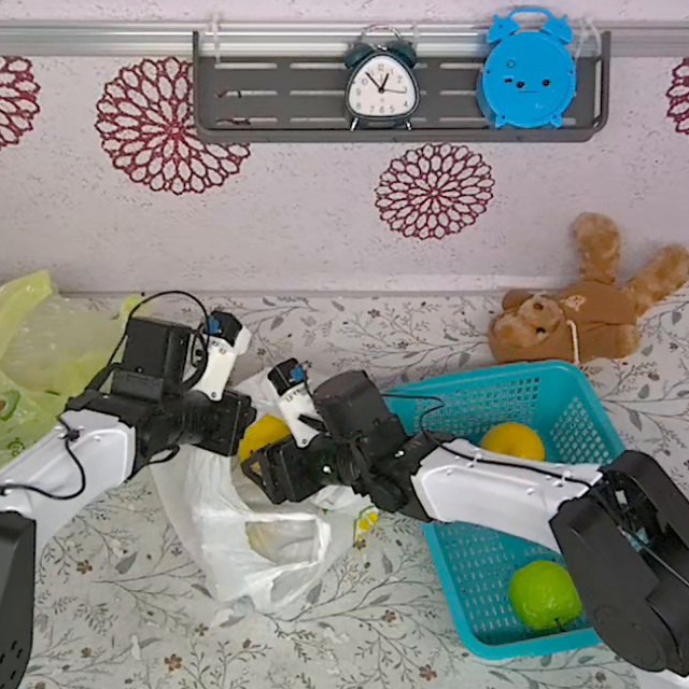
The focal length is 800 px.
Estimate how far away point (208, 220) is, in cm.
117.7
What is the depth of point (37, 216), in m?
1.160
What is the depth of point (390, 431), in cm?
78.8
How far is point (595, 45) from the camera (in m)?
0.938
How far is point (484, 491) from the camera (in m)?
0.651
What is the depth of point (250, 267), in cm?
125.6
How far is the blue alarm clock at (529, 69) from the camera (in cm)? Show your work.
Edge pixels: (481, 69), (577, 69)
Real span ~ 10.8 cm
Apparent span = 577 - 481 = 96 px
Depth = focal length * real span / apparent span = 800 * 10.8 / 96 = 90.0 cm
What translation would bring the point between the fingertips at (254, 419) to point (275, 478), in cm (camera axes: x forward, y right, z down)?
-6.8, 2.6, 6.1
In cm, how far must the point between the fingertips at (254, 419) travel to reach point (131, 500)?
20.3
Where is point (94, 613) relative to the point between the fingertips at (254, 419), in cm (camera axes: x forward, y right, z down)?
-2.5, -18.3, 22.1
